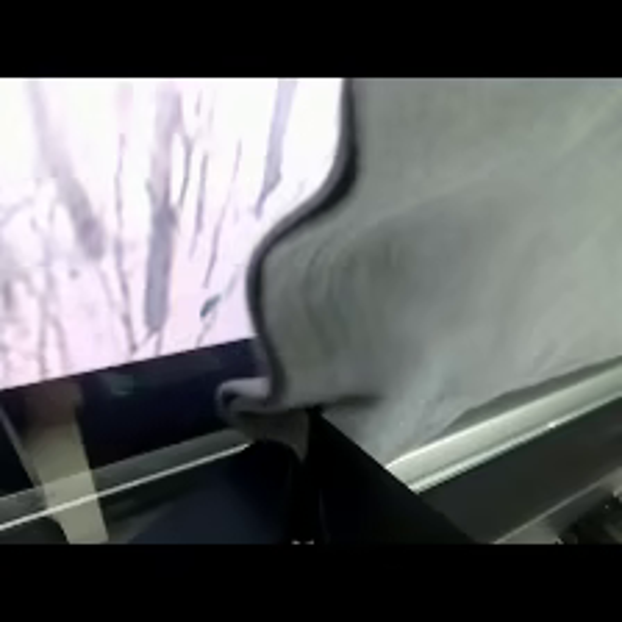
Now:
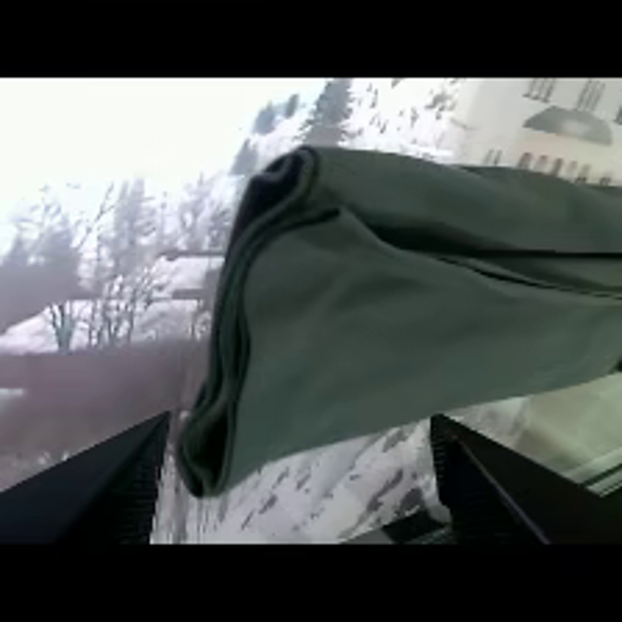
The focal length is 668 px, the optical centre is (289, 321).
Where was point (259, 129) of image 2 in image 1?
out of view
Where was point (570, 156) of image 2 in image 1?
out of view
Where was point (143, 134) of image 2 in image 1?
out of view
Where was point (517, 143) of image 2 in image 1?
out of view
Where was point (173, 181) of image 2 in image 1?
out of view
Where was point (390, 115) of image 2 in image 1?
out of view
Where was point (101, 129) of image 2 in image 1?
out of view
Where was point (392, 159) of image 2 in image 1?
out of view
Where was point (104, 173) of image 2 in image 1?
out of view
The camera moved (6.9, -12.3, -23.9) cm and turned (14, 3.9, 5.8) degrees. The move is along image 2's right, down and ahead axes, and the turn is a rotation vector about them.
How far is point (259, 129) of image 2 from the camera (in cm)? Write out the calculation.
Same point in image 1: out of view, so can't triangulate
Estimated depth ≈ 26.5 cm
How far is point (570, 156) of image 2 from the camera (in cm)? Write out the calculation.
Same point in image 1: out of view, so can't triangulate
Estimated depth ≈ 41.3 cm
